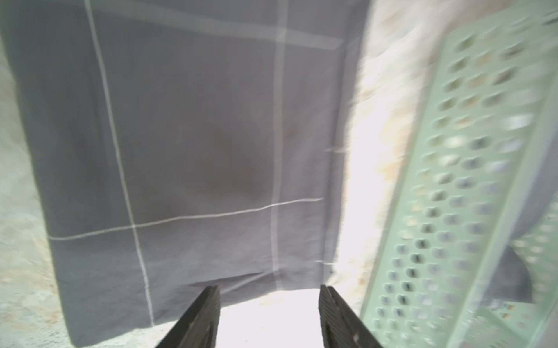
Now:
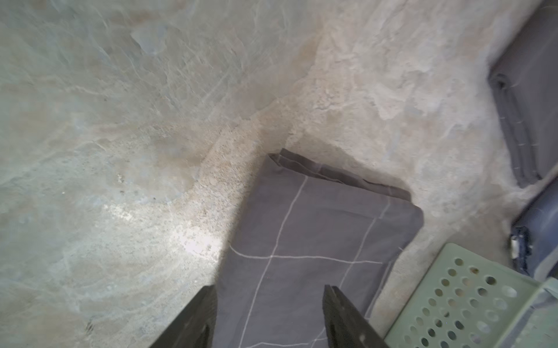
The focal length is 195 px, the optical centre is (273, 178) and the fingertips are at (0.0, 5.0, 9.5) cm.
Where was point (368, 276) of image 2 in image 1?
[323, 75]
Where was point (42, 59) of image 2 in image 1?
out of view
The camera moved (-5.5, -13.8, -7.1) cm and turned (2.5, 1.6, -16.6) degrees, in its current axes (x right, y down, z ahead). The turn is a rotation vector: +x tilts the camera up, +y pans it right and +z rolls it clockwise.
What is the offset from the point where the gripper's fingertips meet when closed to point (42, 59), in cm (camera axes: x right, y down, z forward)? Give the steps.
Match in image 1: out of view, so can't triangulate
Depth: about 9.6 cm
Right of the camera: about -11.4 cm
Down from the camera: about -5.6 cm
Offset = (right, down, depth) - fingertips = (-11.4, -5.6, 9.6) - (0.0, 5.0, 9.5) = (-11.4, -10.6, 0.1) cm
Between the fingers? no
